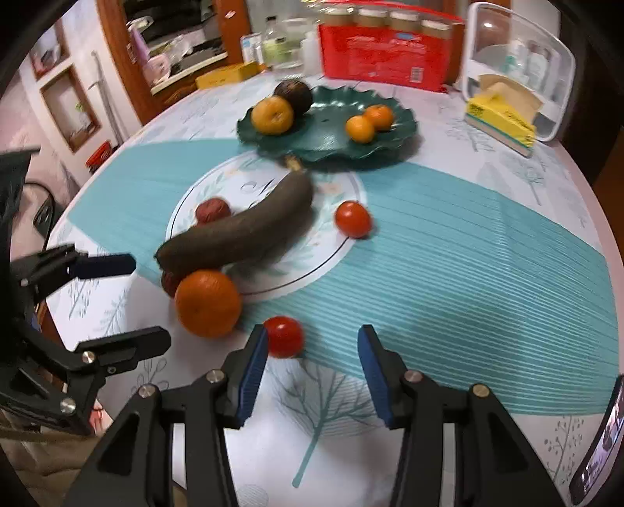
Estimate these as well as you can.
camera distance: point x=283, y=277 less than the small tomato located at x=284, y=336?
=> no
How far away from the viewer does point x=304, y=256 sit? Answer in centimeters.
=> roughly 18.4 cm
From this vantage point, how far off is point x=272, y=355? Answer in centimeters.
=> roughly 13.3 cm
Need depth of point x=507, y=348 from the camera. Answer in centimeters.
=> roughly 12.8 cm
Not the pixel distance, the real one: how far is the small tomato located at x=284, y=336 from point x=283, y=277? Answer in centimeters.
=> roughly 5.6 cm
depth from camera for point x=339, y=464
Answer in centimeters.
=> roughly 10.7 cm
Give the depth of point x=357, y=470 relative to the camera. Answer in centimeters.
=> roughly 10.4 cm
